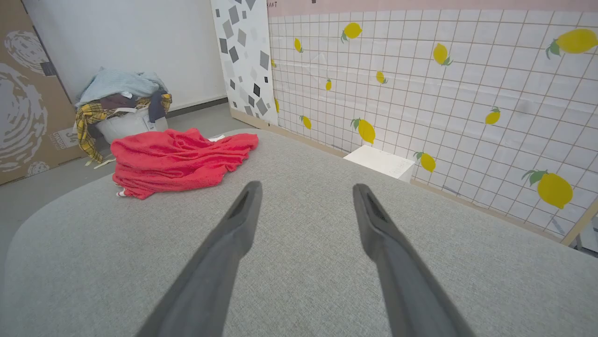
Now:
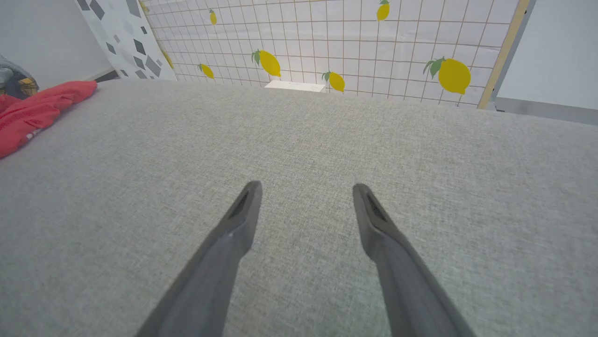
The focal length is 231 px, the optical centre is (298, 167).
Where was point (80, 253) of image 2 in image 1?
[309, 297]
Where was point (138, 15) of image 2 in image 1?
[266, 67]
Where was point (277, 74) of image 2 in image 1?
[370, 141]
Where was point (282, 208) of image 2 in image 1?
hidden
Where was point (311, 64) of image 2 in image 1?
[407, 142]
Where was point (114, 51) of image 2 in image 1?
[234, 87]
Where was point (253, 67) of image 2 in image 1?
[349, 130]
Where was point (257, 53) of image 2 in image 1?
[357, 120]
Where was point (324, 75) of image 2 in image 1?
[416, 153]
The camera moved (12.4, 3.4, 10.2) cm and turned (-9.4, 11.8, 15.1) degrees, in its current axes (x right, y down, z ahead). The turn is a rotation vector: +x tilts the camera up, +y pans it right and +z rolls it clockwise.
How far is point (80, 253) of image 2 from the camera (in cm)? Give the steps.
Match in image 1: (309, 297)
Lens distortion: too large to triangulate
Depth ≈ 13.5 cm
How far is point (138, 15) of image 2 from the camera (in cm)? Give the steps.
Match in image 1: (266, 67)
Lens distortion: too large to triangulate
Depth ≈ 96.5 cm
